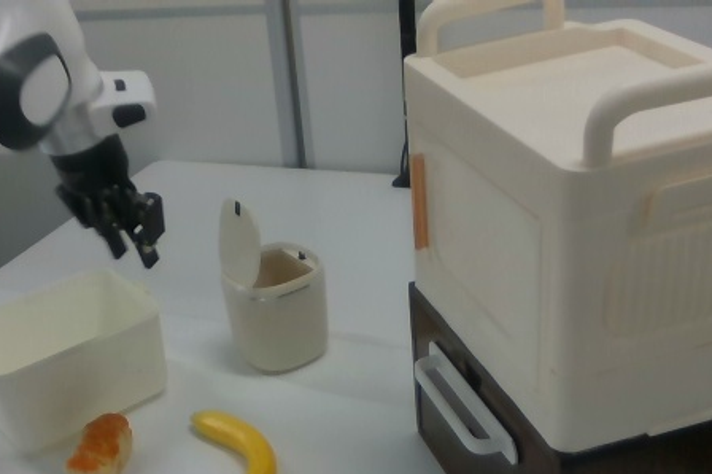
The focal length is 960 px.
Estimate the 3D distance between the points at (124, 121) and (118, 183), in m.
0.073
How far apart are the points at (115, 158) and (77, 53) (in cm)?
12.0
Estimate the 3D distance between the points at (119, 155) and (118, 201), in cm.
5.1
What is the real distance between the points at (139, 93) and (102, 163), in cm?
8.1
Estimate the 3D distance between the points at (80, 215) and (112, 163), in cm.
11.8
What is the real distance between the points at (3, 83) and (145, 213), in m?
0.231
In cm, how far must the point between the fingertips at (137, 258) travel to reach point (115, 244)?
3.0
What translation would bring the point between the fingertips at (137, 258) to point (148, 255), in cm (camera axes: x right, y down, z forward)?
1.7, 0.1, -3.4
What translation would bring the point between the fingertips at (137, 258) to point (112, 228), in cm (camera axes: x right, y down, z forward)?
-2.7, -3.3, -1.4
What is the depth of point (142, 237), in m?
1.070
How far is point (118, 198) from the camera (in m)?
1.028
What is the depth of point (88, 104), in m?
0.940
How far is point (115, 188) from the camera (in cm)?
102.2
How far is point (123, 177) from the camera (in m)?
1.016
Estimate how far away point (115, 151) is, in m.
0.998
